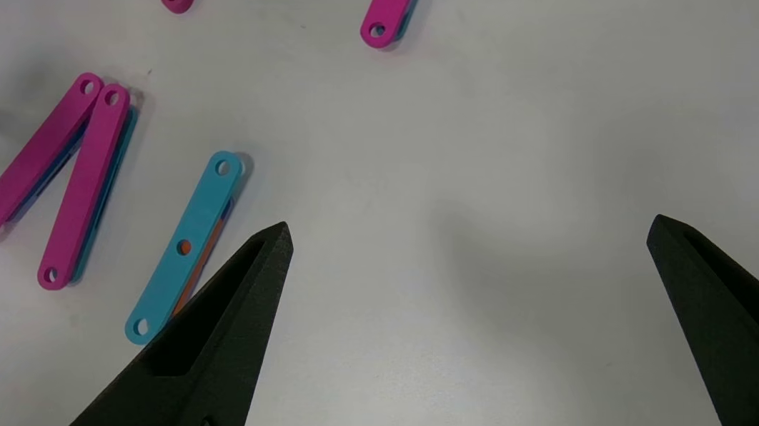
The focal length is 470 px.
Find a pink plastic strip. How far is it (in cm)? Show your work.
Position in the image: (108, 114)
Endpoints: (50, 289), (119, 85)
Size in pixels = √((119 − 50)² + (289 − 85)²) = 215 px
Physical size ≈ 12.9 cm
Distance from the camera = focal length × physical size / size in pixels = 470 × 12.9 / 215 = 28.2 cm
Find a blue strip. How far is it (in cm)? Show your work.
Position in the image: (216, 188)
Endpoints: (137, 343), (234, 155)
Size in pixels = √((234 − 137)² + (343 − 155)²) = 212 px
Physical size ≈ 11.8 cm
Distance from the camera = focal length × physical size / size in pixels = 470 × 11.8 / 212 = 26.2 cm
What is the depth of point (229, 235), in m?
0.269
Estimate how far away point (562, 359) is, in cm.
23.3
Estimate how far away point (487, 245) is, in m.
0.246
